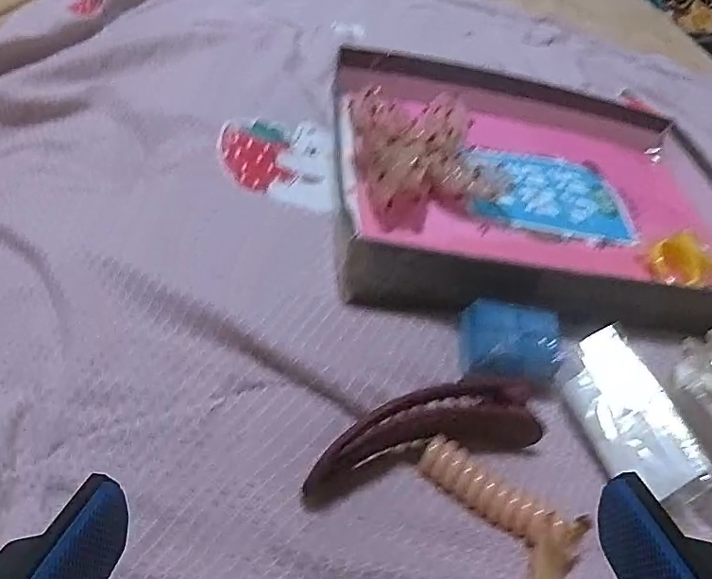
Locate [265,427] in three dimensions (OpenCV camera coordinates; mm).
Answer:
(-34, 52, 216)

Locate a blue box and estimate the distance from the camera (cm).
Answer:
(508, 341), 24.3 cm

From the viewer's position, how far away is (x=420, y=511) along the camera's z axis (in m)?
0.204

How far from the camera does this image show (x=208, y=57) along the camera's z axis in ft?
1.336

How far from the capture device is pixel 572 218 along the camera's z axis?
354mm

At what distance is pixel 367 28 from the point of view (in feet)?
1.678

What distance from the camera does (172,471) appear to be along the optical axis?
19.5cm

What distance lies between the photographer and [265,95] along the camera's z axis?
0.386 meters

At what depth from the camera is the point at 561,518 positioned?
19.6cm

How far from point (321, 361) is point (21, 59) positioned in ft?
1.068

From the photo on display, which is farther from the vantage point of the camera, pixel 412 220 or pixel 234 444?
pixel 412 220

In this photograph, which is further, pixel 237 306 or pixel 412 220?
pixel 412 220

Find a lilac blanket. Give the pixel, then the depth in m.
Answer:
(94, 249), 0.263 m

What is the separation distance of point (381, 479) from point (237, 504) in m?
0.055

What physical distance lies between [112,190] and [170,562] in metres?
0.205

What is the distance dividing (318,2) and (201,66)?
208mm

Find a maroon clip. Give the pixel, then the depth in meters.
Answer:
(426, 426), 0.215 meters

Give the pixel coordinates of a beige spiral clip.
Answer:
[501,502]

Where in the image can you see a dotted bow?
[413,145]

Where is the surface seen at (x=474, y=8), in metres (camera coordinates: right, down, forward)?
(0.142, -0.343, 0.638)

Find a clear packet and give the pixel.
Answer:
(634, 417)

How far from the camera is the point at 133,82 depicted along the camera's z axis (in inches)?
14.29

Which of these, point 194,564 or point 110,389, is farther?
point 110,389
